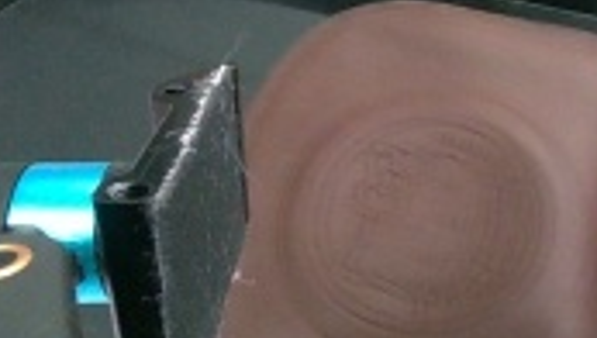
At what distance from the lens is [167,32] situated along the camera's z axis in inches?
9.48

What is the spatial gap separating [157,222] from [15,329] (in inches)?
0.71

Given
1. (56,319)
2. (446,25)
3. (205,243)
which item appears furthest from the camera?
(446,25)

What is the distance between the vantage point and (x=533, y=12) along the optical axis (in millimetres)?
204

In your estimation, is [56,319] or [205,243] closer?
[56,319]

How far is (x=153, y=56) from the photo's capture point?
0.236 meters

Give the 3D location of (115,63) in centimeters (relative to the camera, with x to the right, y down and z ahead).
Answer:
(-5.6, -3.3, 23.9)

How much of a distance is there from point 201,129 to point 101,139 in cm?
13.4

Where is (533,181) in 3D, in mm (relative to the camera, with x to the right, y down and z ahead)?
(48, 2, 149)

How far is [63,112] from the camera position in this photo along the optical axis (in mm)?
232

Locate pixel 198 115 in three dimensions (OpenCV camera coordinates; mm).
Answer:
(-13, -7, 98)

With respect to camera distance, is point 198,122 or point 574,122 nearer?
point 198,122

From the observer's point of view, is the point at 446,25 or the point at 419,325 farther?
the point at 446,25

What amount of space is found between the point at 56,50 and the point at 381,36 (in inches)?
4.66

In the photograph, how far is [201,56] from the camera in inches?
9.14

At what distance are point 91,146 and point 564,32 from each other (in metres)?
0.134

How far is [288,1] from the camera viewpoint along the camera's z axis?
235mm

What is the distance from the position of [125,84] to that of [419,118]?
10.6cm

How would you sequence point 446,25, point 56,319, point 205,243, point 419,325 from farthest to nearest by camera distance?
point 446,25, point 419,325, point 205,243, point 56,319

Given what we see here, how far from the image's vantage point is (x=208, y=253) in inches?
3.83

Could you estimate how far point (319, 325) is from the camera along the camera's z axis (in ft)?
0.490

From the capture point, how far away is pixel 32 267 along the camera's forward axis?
7.3 cm
